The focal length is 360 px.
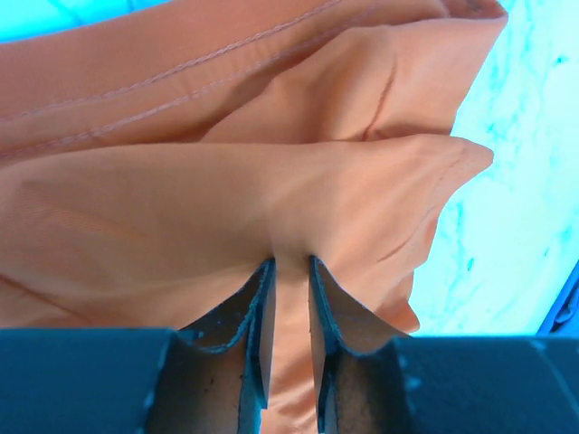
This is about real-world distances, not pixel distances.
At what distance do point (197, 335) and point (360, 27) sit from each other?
4.23 inches

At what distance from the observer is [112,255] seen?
0.116 metres

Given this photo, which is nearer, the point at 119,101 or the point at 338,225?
the point at 119,101

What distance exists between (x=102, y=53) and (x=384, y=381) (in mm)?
104

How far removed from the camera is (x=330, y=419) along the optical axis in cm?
7.8

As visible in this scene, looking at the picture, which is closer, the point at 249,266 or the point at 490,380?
the point at 490,380

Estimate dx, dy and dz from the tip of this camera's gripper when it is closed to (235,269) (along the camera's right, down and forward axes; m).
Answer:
(-0.022, 0.002, -0.009)

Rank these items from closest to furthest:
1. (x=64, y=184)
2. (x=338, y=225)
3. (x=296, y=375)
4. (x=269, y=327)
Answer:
(x=64, y=184), (x=269, y=327), (x=338, y=225), (x=296, y=375)

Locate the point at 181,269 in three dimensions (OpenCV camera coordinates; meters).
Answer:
(-0.042, 0.019, 0.130)

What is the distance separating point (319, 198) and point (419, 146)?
48 millimetres

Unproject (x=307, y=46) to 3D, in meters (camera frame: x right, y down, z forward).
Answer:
(0.004, -0.058, 0.120)

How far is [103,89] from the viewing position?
9.8 cm

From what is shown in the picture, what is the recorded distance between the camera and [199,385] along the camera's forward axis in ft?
0.164

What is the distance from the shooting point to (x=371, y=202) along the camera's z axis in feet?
0.496

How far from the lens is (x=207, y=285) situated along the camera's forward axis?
139 mm

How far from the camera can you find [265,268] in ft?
0.419

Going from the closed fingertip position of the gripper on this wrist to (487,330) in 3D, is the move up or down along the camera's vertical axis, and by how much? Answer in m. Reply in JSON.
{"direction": "down", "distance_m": 0.096}

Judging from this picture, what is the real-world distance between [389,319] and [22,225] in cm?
17.5

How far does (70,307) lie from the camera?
122 millimetres

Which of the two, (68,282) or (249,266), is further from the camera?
(249,266)

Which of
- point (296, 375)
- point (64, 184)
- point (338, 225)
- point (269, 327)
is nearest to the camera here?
point (64, 184)

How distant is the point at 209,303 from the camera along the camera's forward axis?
5.67 inches

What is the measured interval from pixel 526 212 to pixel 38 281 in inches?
12.11

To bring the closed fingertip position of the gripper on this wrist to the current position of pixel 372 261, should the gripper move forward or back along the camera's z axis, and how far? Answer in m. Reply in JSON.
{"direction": "forward", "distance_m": 0.020}

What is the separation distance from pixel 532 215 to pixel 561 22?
14.9 centimetres

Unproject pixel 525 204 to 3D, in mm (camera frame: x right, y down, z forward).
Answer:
(174, -10, 266)

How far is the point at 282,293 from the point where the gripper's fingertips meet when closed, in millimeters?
17
